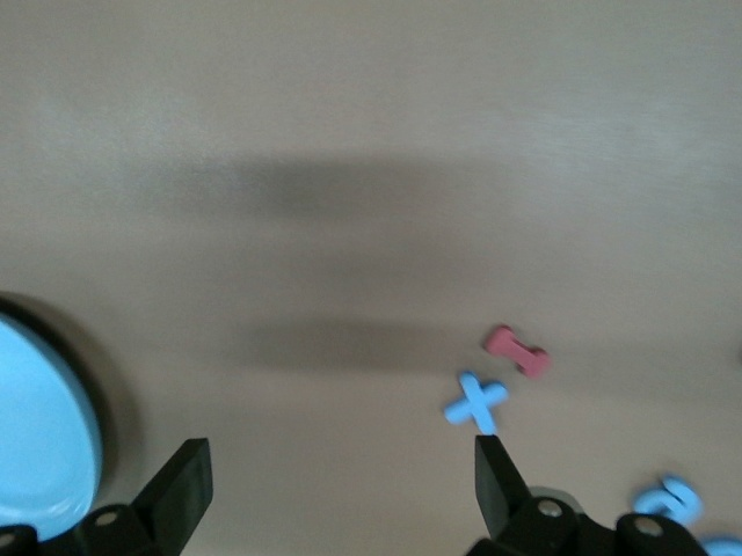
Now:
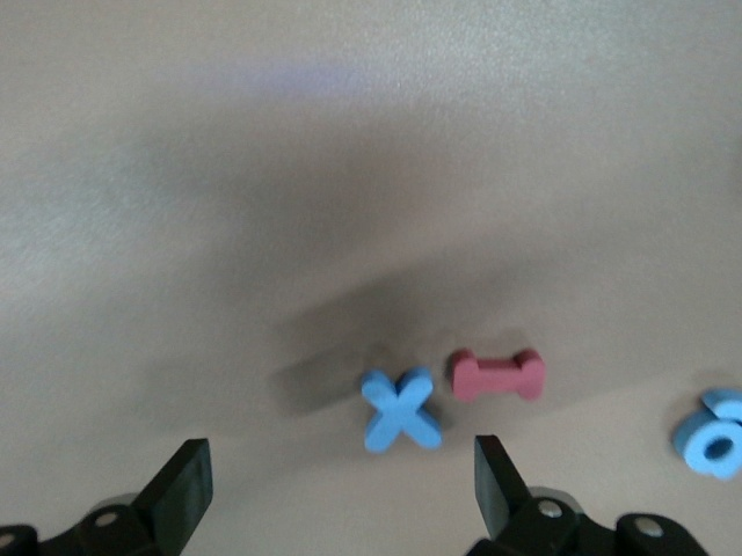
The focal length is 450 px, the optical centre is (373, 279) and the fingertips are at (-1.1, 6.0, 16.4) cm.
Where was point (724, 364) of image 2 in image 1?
[679, 457]
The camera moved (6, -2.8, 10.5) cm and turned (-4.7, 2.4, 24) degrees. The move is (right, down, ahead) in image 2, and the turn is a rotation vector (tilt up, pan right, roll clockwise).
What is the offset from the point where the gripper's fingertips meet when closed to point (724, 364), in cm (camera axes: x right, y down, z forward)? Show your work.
Match in image 1: (679, 457)
Lens distortion: small
With the camera's turn undone = (679, 457) rotated by (4.7, -2.4, -24) degrees = (684, 284)
Disparity in y = 284 - 364 = -80 px
Pixels from centre = 284 - 279 = 5 px
Depth = (focal length × move down - pixels from centre × move ahead) / disparity = (450 × (-2.8) - 5 × 10.5) / (-80) = (-1260 - 52.5) / (-80) = -1312.5 / (-80) = 16.4 cm
Right of the camera = (x - centre x) × depth / focal length = (724 - 373) × 16.4 / 450 = 12.8 cm
Down from the camera = (y - centre y) × depth / focal length = (364 - 279) × 16.4 / 450 = 3.1 cm
Offset = (right, down, depth) - fingertips = (12.8, 3.1, 16.4) - (-1.1, 6.0, 16.4) = (13.9, -2.9, 0.0) cm
Between the fingers? no
